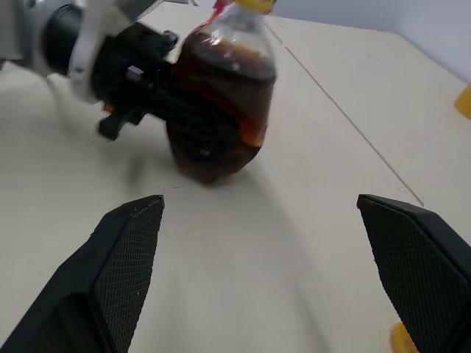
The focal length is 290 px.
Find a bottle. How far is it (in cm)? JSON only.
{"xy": [224, 65], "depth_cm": 19.0}
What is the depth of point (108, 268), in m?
0.062
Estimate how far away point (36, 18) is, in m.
0.186
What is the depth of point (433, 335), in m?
0.067
